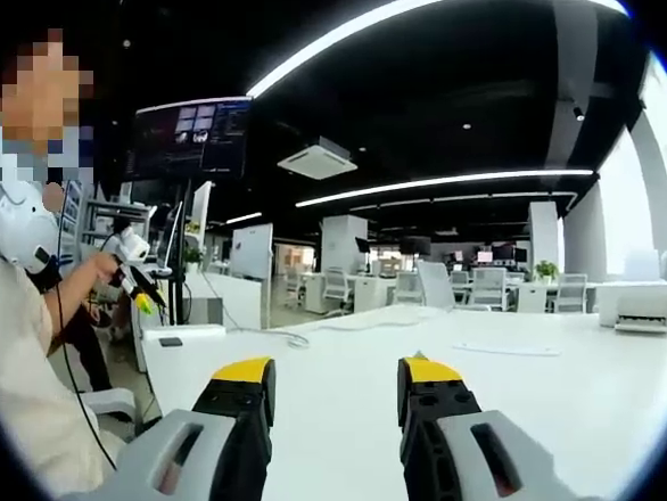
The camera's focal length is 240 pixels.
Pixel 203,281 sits 1.88 meters from the camera.
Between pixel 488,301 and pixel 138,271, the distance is 3.23 meters.
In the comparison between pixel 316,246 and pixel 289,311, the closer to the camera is pixel 289,311.
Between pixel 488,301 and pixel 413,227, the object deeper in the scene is pixel 413,227.
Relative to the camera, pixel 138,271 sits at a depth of 0.45 meters.
